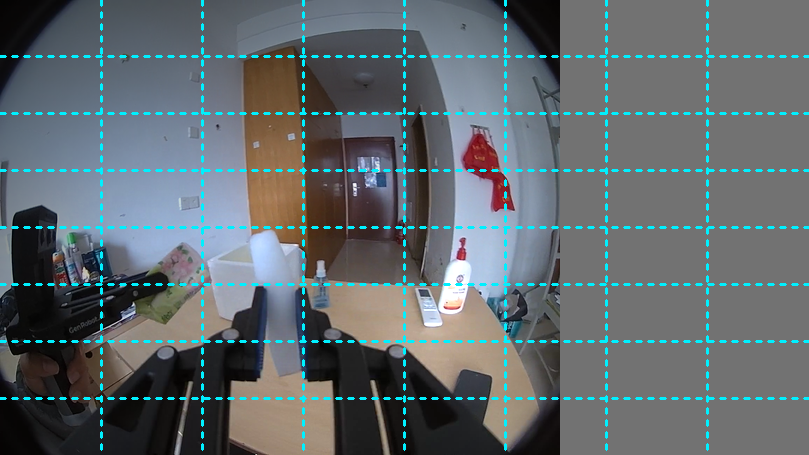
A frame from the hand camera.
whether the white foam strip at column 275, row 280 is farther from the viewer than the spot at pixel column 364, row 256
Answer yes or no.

No.

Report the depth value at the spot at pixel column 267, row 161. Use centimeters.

Around 189 cm.

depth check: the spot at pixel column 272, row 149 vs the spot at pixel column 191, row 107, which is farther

The spot at pixel column 272, row 149.

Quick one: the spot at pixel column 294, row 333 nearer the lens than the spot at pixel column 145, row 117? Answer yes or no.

Yes.

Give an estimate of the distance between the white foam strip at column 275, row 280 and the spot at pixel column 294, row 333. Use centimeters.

Around 3 cm.

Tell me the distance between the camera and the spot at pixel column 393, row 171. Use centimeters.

Around 352 cm.

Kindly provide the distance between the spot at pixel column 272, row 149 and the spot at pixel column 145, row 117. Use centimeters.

Around 116 cm.

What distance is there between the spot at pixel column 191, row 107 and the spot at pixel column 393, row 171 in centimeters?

Around 359 cm.

